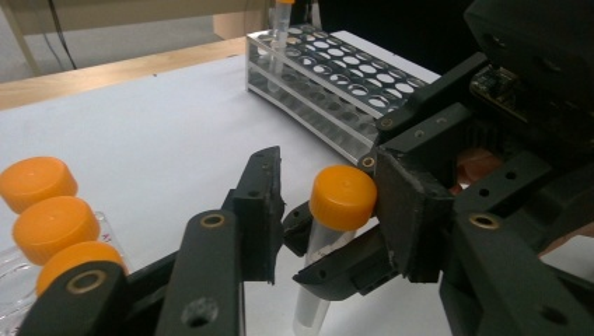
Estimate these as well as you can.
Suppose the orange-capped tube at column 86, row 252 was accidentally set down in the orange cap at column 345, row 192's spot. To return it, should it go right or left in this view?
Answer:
left
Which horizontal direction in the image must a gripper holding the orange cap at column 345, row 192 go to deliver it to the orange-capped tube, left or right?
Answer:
left
